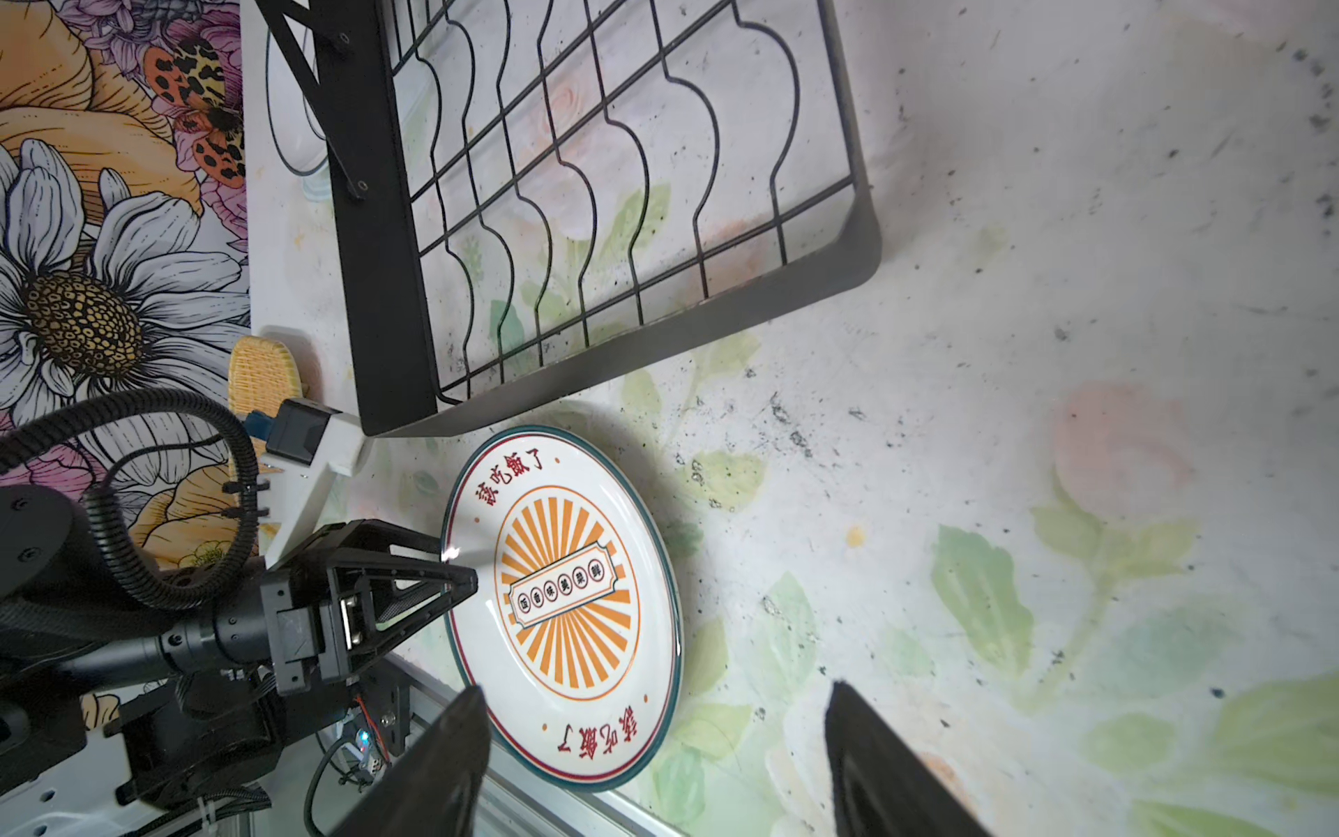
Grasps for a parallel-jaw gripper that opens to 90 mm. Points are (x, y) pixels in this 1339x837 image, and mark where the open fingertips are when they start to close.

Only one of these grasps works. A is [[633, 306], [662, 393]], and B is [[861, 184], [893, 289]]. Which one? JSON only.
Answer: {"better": "A", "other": "off_balance"}

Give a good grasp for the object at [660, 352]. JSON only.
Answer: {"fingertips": [[598, 338], [611, 392]]}

